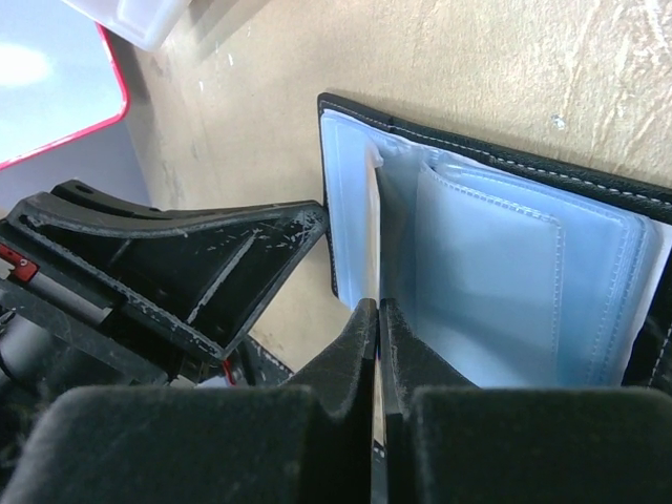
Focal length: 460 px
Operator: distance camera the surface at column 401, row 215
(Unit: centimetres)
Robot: Around 17.3 cm.
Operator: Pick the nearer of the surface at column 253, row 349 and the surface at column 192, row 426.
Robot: It's the surface at column 192, row 426.
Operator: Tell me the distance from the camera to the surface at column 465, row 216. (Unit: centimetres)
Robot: 14.4 cm, roughly.
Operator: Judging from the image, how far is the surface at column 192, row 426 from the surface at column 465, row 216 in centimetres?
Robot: Roughly 12.5 cm in a straight line.
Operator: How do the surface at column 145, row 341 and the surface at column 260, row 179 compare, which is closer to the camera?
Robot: It looks like the surface at column 145, row 341 is nearer.
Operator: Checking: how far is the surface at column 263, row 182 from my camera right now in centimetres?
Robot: 29.6 cm.
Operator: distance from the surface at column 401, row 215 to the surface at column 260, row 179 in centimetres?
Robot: ~14.7 cm
